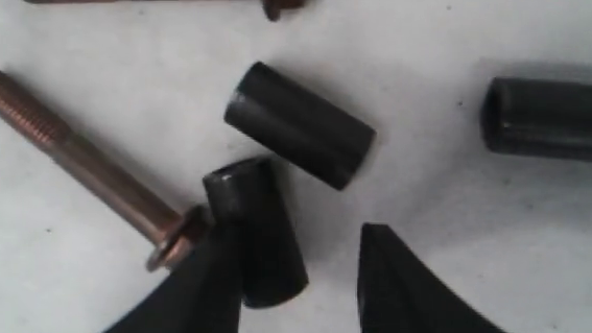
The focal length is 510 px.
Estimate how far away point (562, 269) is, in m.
0.135
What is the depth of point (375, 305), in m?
0.100
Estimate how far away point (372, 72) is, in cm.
13.4
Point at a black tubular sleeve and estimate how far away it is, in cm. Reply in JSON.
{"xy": [259, 232], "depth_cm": 12.0}
